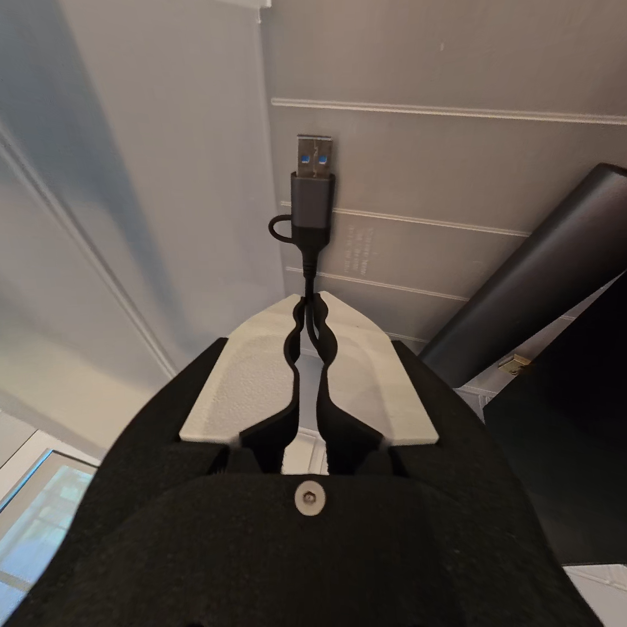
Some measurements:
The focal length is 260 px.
The distance between the camera and the spot at pixel 158,235 comes out to 14.8 centimeters.
Out of the spot at pixel 435,228 and the spot at pixel 194,412, closest to the camera is the spot at pixel 194,412.
Of the two, the spot at pixel 385,297 and the spot at pixel 73,463, the one nearest the camera is the spot at pixel 385,297.
The spot at pixel 333,369 appears at a camera distance of 8.3 centimeters.
The depth of the spot at pixel 580,392 is 9.9 centimeters.
